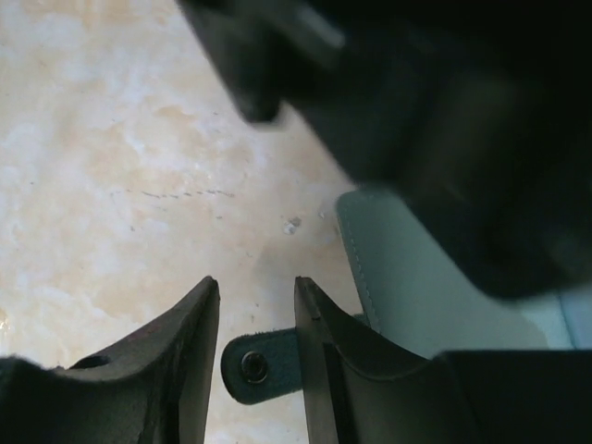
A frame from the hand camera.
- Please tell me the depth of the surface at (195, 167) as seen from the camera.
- 18.9 cm or so.
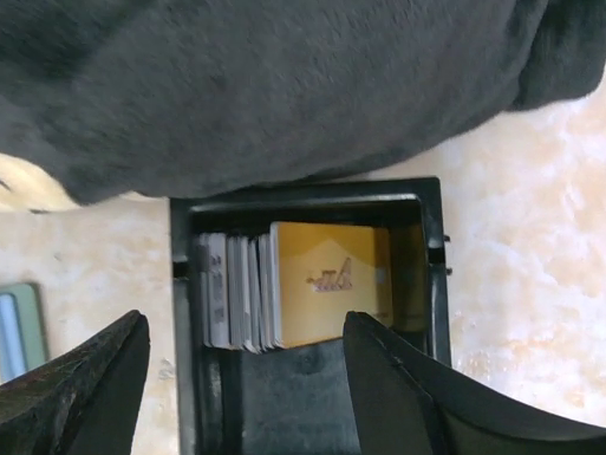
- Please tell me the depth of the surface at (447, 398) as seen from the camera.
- 8.5 cm or so.
